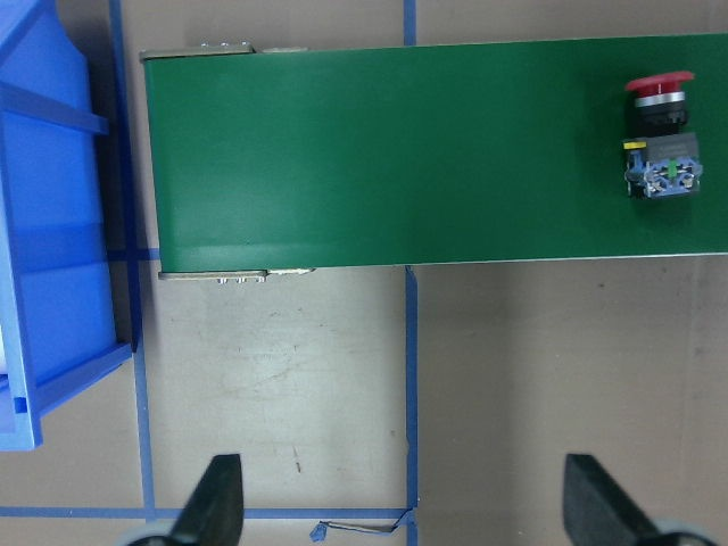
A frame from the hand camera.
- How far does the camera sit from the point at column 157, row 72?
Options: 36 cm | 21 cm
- 36 cm
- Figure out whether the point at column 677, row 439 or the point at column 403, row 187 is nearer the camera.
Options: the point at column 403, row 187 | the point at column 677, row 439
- the point at column 403, row 187
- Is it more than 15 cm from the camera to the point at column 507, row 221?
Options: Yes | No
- Yes
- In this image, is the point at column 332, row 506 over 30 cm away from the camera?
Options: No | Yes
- Yes
